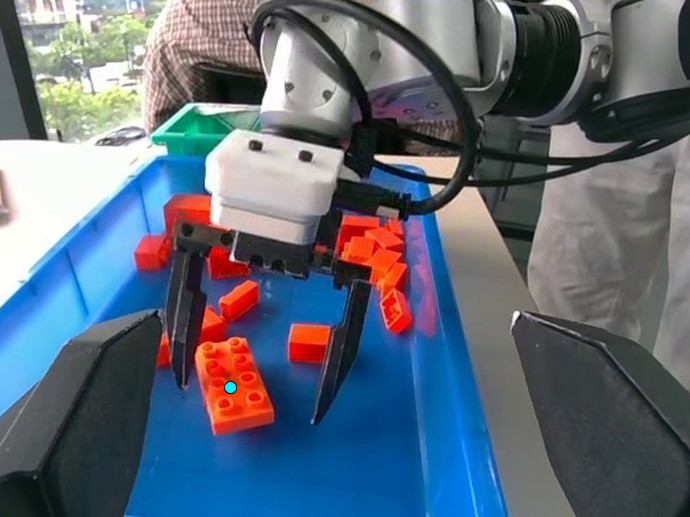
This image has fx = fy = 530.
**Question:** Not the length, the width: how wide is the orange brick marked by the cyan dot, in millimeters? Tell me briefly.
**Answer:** 30 millimetres or so.

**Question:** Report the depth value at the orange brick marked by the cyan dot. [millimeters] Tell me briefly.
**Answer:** 265 millimetres, roughly.

